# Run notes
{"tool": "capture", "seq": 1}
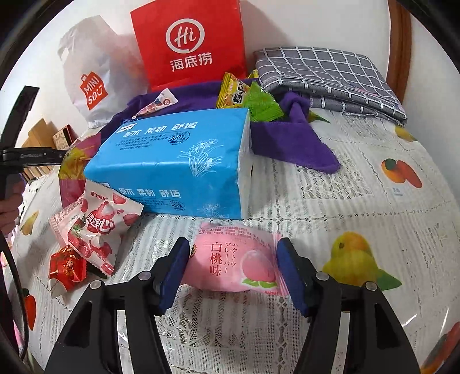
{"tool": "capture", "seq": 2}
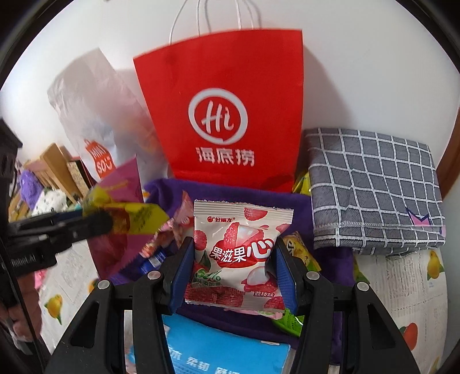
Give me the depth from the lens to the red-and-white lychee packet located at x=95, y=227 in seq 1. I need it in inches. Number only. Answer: 4.7
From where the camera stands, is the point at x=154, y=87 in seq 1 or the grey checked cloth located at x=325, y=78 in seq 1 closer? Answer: grey checked cloth located at x=325, y=78 in seq 1
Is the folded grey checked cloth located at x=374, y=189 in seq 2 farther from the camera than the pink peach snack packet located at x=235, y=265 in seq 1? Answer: yes
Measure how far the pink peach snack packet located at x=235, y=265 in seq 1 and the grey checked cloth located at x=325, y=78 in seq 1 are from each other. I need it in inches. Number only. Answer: 14.0
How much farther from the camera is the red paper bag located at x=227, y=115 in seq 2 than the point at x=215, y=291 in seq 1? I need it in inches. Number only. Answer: 4.4
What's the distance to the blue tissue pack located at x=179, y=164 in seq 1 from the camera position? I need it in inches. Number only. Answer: 4.2
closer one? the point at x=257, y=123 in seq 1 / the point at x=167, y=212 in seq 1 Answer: point at x=167, y=212 in seq 1
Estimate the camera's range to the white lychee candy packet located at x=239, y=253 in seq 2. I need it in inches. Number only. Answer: 4.1
